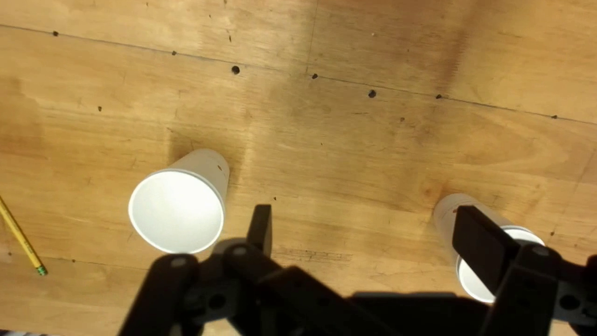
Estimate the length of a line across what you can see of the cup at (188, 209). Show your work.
Actual size ≈ 8.6 cm
Edges: (166, 168), (208, 246)
Size in the image = sqrt((208 - 166)^2 + (246 - 168)^2) = 89 px
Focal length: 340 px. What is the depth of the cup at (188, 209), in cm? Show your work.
Distance = focal length * actual size / size in the image = 340 * 8.6 / 89 = 32.9 cm
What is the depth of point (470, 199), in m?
0.428
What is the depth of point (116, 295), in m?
0.510
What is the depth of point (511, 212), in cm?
45.5
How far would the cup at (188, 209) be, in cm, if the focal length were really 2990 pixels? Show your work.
Distance = focal length * actual size / size in the image = 2990 * 8.6 / 89 = 288.9 cm
